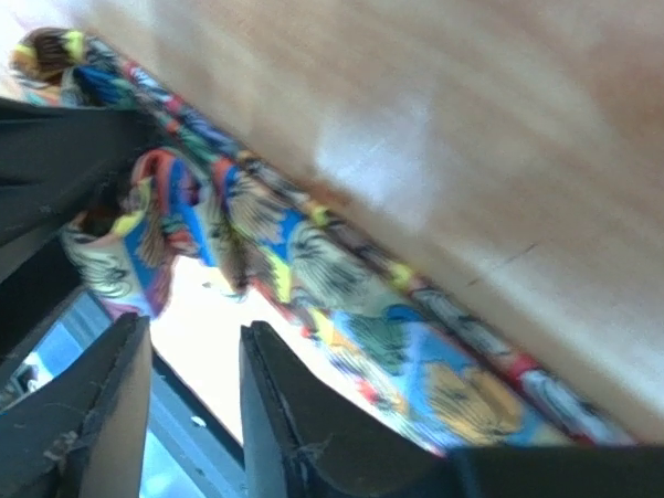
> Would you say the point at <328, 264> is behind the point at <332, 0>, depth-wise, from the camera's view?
Yep
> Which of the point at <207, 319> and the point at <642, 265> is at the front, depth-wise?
point at <642, 265>
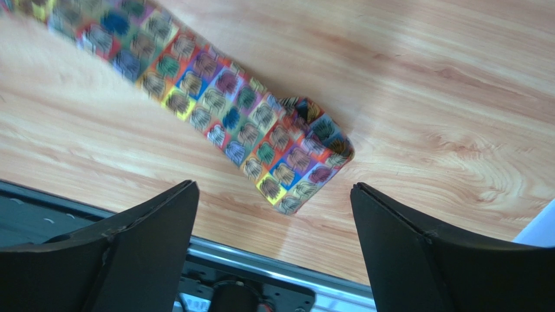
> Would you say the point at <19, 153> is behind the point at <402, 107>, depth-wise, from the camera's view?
Yep
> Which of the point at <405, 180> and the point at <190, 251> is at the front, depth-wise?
point at <405, 180>
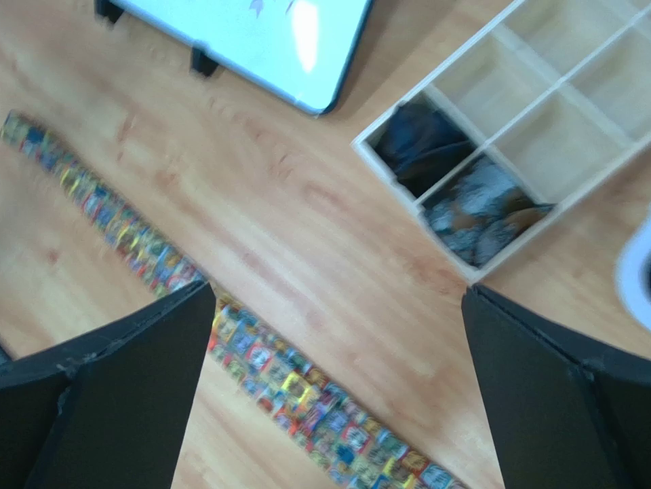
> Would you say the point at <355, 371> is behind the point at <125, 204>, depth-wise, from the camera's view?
Nope
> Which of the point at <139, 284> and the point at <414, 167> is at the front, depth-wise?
point at <414, 167>
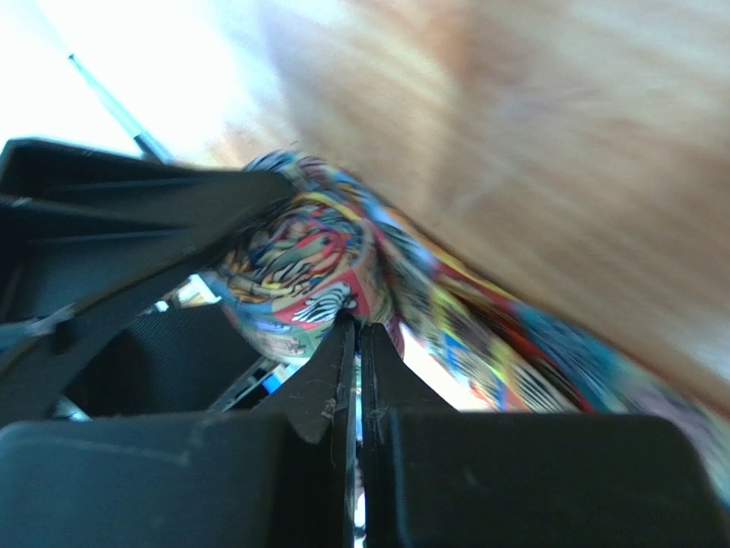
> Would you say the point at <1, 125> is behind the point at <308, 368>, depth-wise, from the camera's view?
Yep
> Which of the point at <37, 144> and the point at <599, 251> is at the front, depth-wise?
point at <599, 251>
